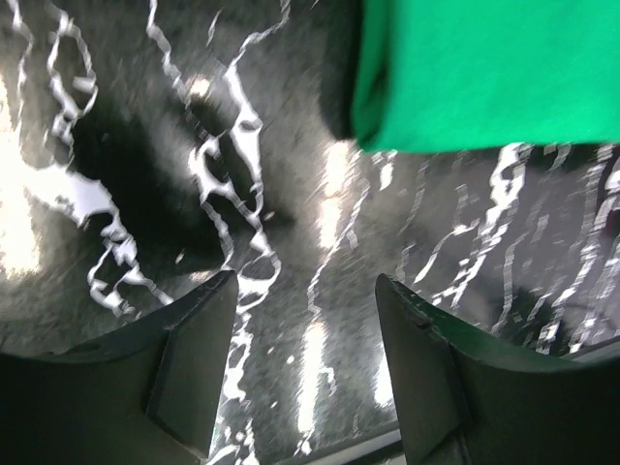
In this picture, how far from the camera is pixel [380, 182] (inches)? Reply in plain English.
That's 7.0 inches.
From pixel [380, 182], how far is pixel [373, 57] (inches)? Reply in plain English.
They're about 2.2 inches apart.
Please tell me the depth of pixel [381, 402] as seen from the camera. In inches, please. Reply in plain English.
Approximately 10.0 inches.
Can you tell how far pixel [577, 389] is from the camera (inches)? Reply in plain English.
Depth: 1.6 inches.
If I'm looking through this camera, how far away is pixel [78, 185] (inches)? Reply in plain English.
Maybe 4.8 inches.
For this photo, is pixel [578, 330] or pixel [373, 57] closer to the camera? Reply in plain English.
That would be pixel [373, 57].
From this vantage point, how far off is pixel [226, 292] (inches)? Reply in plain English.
The depth is 5.0 inches.
